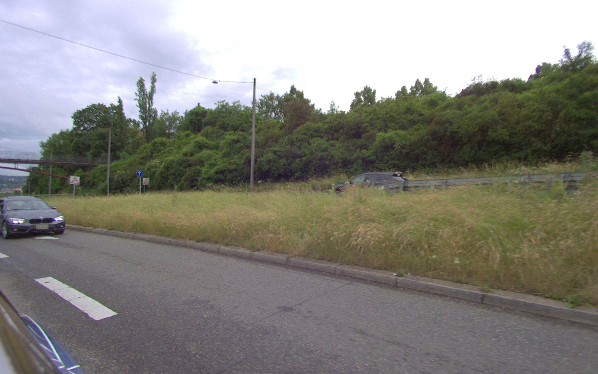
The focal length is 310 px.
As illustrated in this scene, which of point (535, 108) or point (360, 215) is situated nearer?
point (360, 215)

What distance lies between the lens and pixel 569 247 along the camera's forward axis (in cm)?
439

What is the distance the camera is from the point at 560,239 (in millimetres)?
4746

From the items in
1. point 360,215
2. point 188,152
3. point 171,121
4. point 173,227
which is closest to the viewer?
point 360,215

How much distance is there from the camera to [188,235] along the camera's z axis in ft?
30.6

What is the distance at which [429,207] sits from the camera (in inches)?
258

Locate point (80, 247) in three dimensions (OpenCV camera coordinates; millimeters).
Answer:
(-6098, 1710, 8866)

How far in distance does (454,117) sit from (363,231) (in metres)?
20.3

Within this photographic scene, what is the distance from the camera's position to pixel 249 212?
8115 mm

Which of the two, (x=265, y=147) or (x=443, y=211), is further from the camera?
(x=265, y=147)

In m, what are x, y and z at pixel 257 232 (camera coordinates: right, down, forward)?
(-0.94, 1.16, 7.94)

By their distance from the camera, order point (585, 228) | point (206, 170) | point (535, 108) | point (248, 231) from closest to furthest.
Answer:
1. point (585, 228)
2. point (248, 231)
3. point (535, 108)
4. point (206, 170)

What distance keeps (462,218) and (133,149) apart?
68678mm

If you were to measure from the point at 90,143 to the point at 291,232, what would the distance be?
81.4m

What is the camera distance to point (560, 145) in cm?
1738

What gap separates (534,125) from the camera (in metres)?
18.1

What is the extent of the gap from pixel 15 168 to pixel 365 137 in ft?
198

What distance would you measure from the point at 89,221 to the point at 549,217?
1550 centimetres

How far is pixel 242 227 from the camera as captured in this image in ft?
26.9

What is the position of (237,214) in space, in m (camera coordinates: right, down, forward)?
(-1.69, 0.82, 9.25)

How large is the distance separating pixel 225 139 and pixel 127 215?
3514 cm

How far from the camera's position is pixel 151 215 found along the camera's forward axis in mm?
10971

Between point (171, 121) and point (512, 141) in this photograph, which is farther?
point (171, 121)
